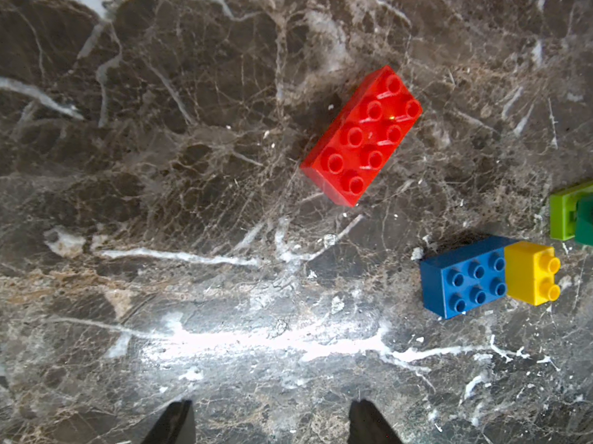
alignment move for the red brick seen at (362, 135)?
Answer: right by 1.8 inches; up by 2.2 inches
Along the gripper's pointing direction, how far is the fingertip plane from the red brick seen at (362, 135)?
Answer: around 4.1 inches
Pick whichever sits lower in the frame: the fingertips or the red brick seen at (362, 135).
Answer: the fingertips
